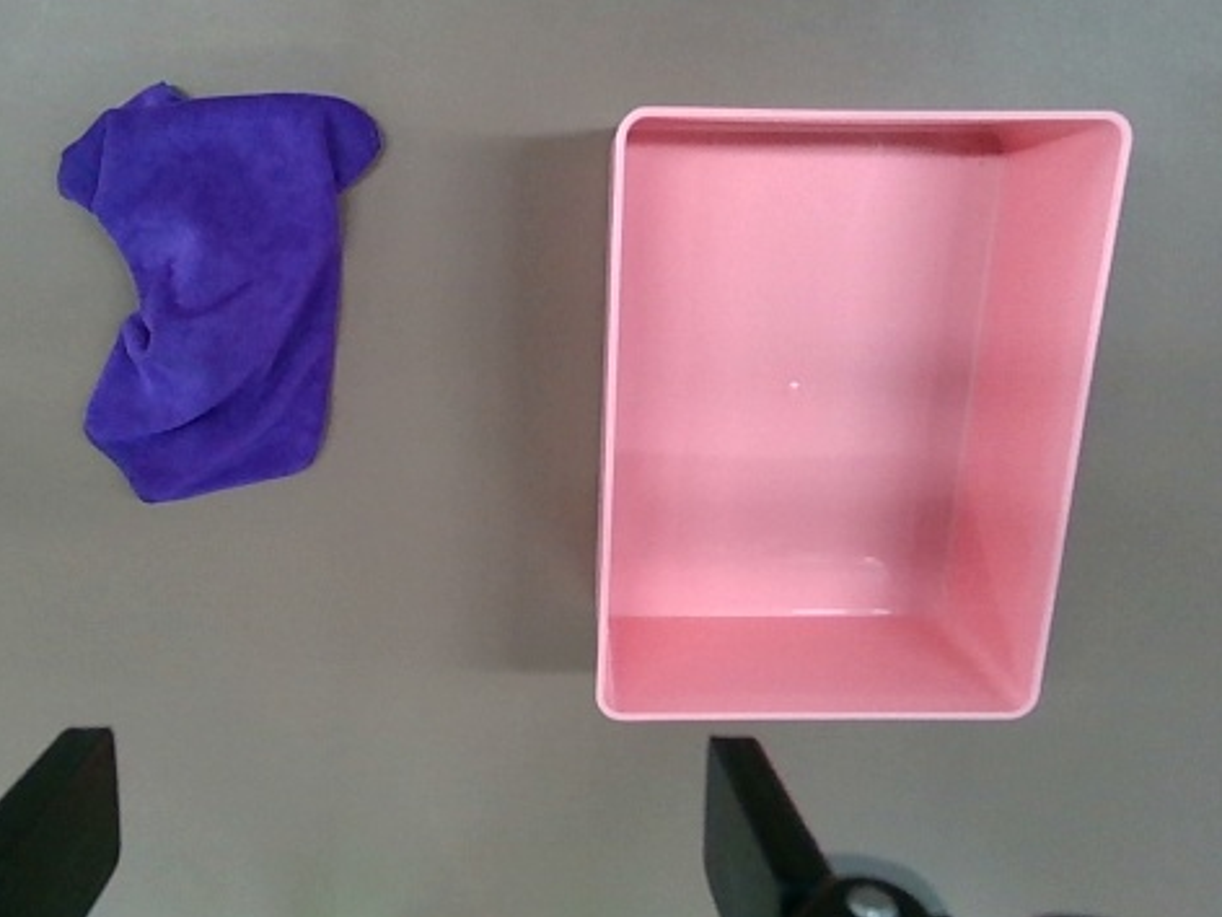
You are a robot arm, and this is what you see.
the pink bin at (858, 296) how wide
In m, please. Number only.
0.249
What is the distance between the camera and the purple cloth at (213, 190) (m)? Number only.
0.548
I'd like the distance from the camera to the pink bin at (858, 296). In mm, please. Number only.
583
